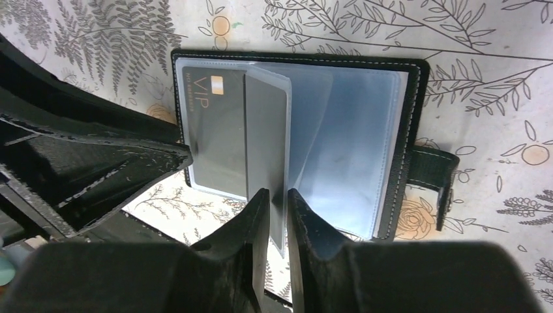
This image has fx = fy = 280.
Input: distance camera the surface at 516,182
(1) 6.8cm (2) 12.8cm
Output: (2)
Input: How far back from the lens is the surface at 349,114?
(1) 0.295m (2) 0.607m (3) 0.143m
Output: (3)
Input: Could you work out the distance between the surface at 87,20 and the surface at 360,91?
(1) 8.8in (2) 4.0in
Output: (1)
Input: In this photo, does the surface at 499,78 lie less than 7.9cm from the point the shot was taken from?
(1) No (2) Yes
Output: (1)
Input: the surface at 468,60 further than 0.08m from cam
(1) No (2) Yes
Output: (2)
